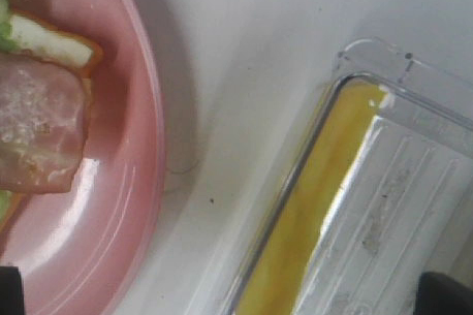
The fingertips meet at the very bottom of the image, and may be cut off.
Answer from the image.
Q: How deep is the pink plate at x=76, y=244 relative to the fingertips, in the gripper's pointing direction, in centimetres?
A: Close to 8 centimetres.
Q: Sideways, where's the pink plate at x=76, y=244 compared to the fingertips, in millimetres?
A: 56 millimetres left, more or less.
